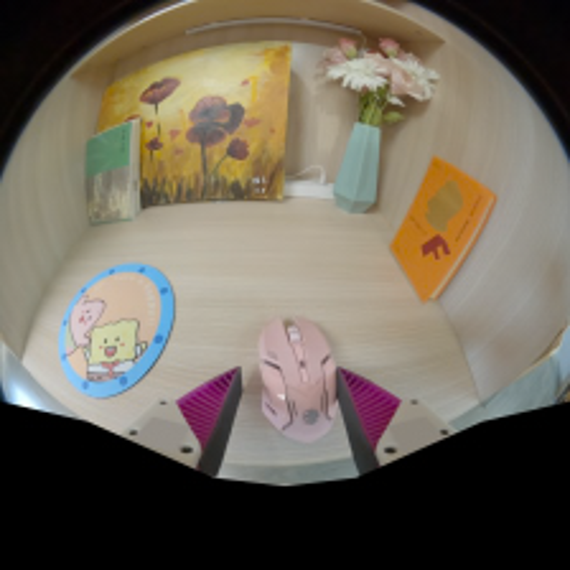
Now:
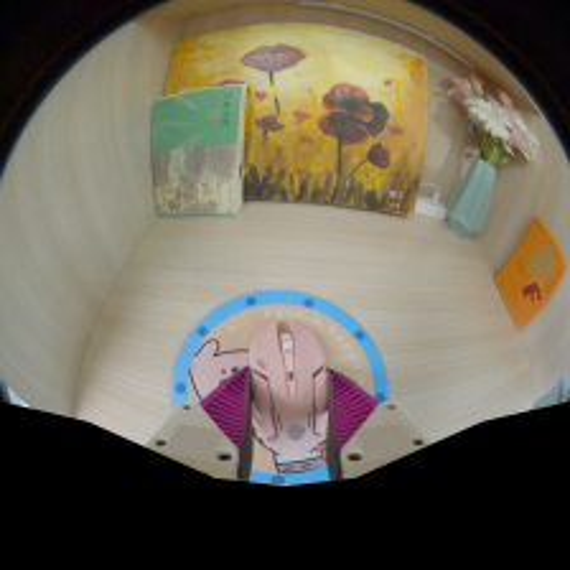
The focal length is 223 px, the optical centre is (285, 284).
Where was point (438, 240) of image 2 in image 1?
[310, 216]
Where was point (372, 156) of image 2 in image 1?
[232, 151]
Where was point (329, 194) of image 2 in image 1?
[199, 191]
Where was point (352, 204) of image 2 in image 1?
[220, 196]
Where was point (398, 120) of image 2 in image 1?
[254, 113]
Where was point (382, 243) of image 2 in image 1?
[233, 223]
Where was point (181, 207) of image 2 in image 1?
[102, 216]
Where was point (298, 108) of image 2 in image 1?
[172, 127]
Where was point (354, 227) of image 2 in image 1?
[214, 215]
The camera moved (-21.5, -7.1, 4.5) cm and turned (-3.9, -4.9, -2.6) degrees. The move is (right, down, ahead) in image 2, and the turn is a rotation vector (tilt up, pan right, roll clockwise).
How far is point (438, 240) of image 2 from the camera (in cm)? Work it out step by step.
Same point in image 1: (310, 216)
Lens distortion: too large to triangulate
Estimated depth ≈ 36.0 cm
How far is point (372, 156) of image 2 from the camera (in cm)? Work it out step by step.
Same point in image 1: (232, 151)
Lens distortion: too large to triangulate
Estimated depth ≈ 32.2 cm
